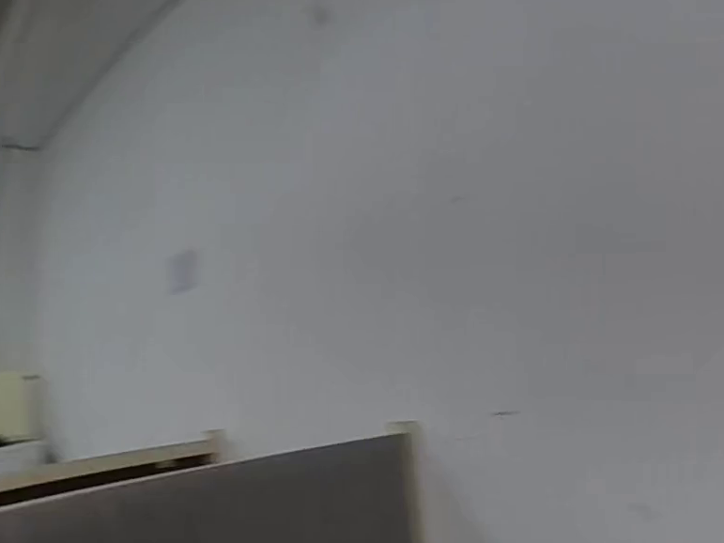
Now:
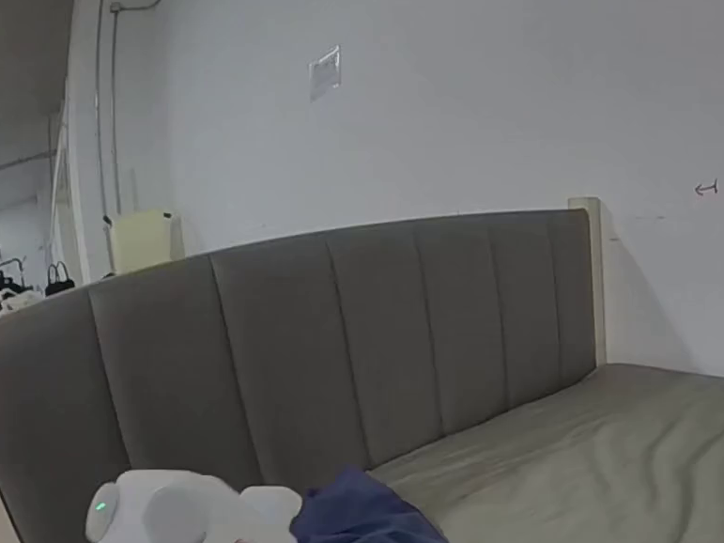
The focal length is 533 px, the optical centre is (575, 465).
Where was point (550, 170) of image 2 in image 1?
[377, 393]
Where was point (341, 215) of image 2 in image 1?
[194, 413]
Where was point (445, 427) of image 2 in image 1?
out of view
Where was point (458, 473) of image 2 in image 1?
out of view
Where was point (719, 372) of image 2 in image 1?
out of view
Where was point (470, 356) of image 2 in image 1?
out of view
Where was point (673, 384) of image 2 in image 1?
out of view
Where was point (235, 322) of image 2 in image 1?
out of view
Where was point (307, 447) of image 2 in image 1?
out of view
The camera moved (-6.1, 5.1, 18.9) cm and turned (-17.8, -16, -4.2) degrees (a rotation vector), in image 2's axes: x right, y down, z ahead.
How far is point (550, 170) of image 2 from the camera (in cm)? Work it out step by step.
Same point in image 1: (377, 393)
Lens distortion: too large to triangulate
Depth ≈ 113.0 cm
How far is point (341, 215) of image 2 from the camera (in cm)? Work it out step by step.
Same point in image 1: (194, 413)
Lens distortion: too large to triangulate
Depth ≈ 163.0 cm
